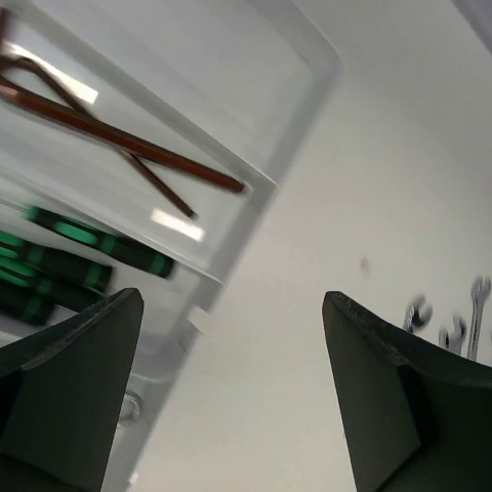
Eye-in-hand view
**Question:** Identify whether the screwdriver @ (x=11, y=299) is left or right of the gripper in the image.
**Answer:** left

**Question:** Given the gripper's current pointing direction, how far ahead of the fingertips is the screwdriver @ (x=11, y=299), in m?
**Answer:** 0.043

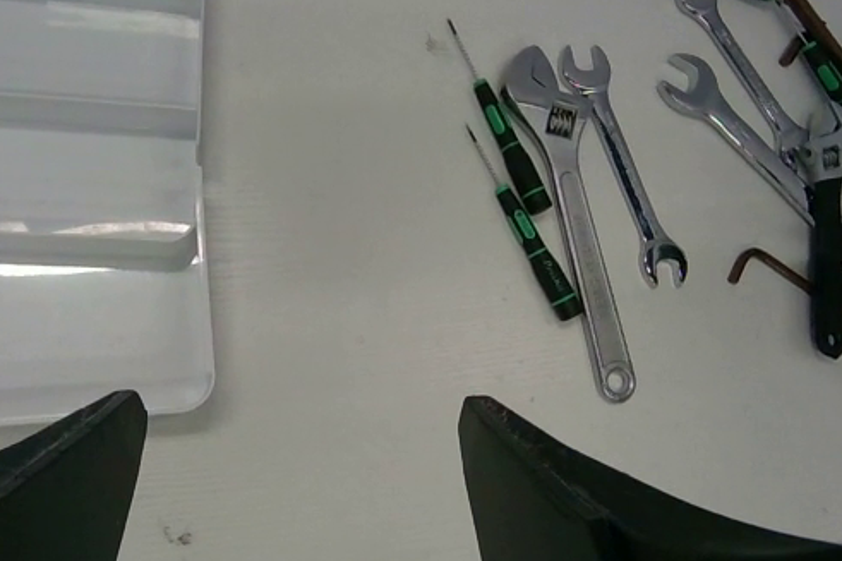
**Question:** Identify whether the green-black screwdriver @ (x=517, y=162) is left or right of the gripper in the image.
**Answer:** right

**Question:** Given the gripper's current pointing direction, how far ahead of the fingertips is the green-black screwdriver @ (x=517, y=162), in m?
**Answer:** 0.284

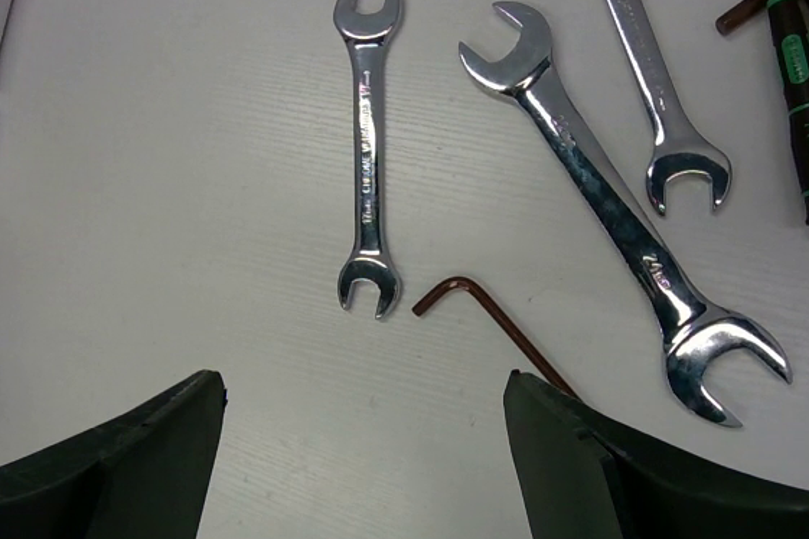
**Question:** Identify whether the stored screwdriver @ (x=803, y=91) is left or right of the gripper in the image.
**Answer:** right

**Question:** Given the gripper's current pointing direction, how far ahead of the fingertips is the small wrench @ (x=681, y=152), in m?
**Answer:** 0.136

